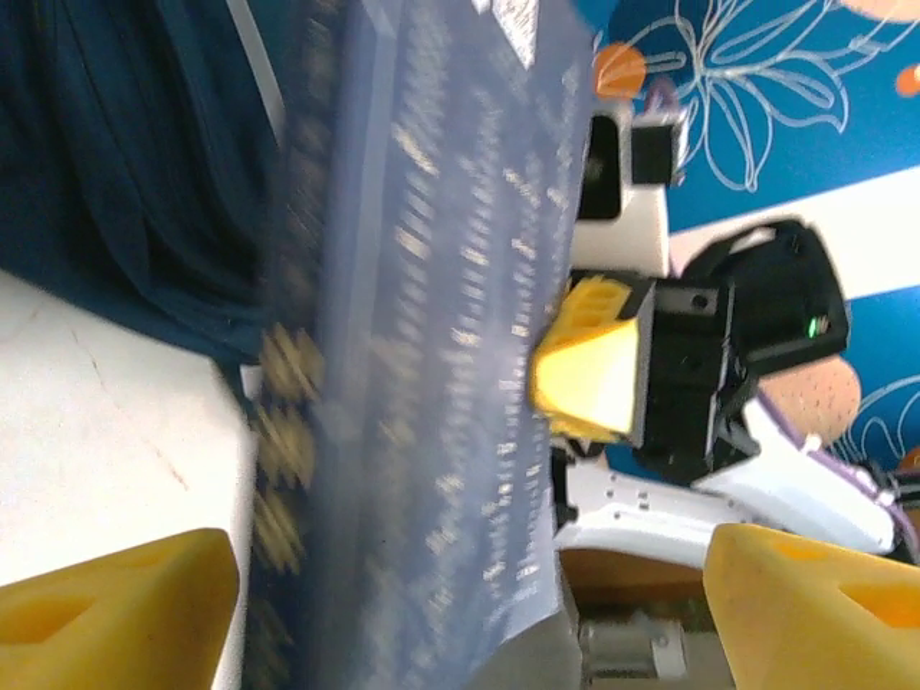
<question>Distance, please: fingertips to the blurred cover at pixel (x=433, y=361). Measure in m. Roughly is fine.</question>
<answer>It's 0.04 m.</answer>
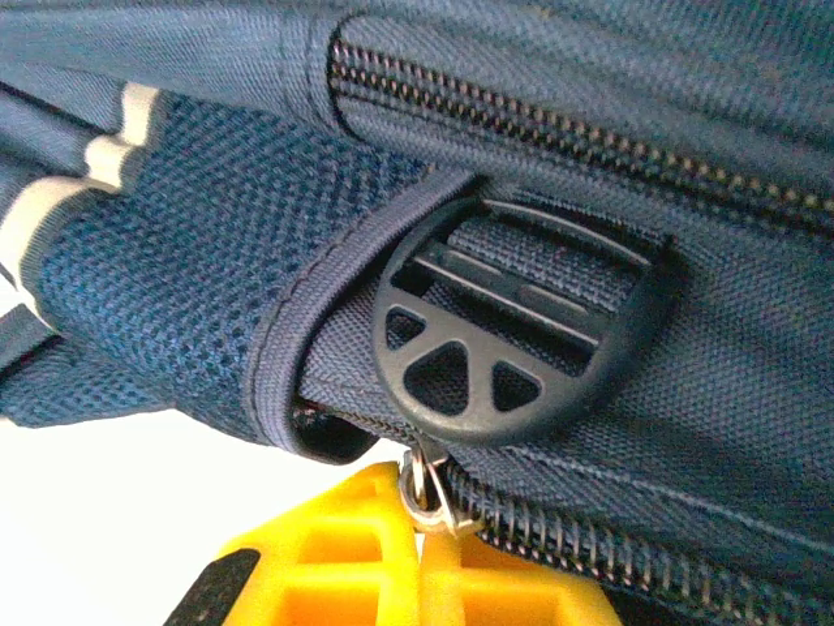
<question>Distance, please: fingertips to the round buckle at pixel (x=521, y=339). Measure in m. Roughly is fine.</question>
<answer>It's 0.04 m.</answer>
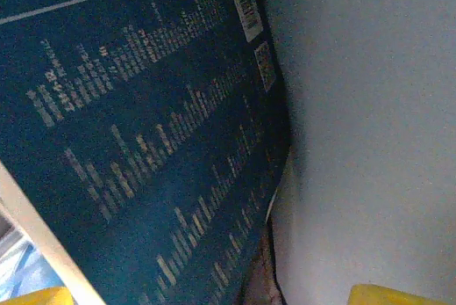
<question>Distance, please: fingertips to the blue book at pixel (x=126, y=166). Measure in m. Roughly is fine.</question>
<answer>It's 0.04 m.</answer>
